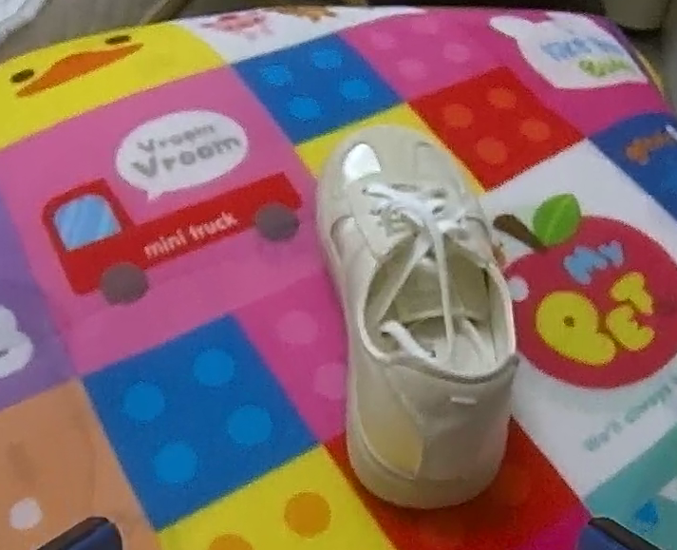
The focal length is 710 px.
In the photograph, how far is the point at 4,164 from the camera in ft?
1.498

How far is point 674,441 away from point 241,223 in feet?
0.974

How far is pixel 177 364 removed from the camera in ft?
1.279

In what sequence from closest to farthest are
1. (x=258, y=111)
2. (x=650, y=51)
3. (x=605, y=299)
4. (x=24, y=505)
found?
1. (x=24, y=505)
2. (x=605, y=299)
3. (x=258, y=111)
4. (x=650, y=51)

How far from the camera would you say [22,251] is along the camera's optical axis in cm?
41.5

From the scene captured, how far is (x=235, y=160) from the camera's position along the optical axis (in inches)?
18.97

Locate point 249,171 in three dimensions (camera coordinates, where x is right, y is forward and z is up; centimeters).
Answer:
(-6.0, 47.8, 7.1)

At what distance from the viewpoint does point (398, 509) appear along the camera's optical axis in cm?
34.2

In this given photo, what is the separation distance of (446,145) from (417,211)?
17.5 centimetres

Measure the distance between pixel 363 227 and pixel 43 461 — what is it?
0.209 meters

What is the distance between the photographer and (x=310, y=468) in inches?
13.96

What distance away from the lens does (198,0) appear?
3.675 ft

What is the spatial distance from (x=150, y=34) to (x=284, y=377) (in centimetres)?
35.7

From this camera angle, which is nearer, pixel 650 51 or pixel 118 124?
pixel 118 124

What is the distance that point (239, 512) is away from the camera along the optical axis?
338 millimetres

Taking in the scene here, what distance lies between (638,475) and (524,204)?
20.2cm

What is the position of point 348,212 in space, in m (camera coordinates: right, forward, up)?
(0.006, 0.392, 0.035)

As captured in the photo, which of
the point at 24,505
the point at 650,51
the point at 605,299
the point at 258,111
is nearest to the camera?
the point at 24,505

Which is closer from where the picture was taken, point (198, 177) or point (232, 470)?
point (232, 470)

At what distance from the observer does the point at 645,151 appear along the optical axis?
19.86 inches

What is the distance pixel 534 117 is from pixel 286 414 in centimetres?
30.8

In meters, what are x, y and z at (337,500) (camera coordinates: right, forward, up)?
(-0.001, 0.344, -0.112)

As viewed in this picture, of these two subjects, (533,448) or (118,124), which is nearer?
(533,448)
